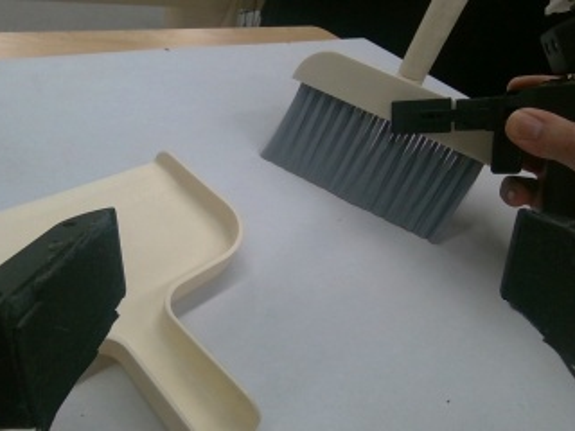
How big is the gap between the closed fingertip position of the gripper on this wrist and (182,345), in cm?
9.8

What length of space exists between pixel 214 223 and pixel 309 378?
10.5 centimetres

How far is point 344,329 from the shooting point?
0.714 ft

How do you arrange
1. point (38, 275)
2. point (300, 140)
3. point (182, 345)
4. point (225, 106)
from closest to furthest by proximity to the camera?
1. point (38, 275)
2. point (182, 345)
3. point (300, 140)
4. point (225, 106)

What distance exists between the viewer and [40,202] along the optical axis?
21.8cm

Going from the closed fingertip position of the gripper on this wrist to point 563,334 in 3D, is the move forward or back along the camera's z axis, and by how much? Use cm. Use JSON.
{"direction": "back", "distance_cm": 3.4}

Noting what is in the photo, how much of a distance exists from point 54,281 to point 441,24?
11.03 inches

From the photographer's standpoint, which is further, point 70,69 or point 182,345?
point 70,69

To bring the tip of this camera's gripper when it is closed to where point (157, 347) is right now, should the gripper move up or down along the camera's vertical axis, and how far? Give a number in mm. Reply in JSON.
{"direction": "down", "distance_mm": 59}

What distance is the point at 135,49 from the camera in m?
0.447

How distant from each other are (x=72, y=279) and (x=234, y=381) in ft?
0.351

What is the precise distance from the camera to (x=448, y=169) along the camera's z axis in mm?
286

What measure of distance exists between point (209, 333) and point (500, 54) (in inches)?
40.18

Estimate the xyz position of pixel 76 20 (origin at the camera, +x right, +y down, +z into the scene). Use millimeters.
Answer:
(-767, -709, 1376)

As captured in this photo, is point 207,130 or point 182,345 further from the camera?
point 207,130

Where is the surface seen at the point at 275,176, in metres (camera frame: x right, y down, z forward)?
(-0.009, -0.030, 0.306)

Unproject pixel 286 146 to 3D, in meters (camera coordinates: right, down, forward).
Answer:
(-0.001, -0.056, 0.315)

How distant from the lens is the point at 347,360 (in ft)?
0.669

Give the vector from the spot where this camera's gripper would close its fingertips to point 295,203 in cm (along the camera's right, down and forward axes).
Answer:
(0.0, -1.1, 17.6)

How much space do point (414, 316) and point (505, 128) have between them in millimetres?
125

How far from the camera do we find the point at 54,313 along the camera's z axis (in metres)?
0.064

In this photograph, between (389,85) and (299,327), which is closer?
(299,327)

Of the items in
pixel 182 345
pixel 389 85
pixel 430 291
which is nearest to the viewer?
pixel 182 345

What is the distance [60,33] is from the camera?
42.8 centimetres

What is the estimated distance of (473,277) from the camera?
283 mm

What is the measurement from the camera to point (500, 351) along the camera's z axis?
23.9cm

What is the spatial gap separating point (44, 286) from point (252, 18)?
1.867 m
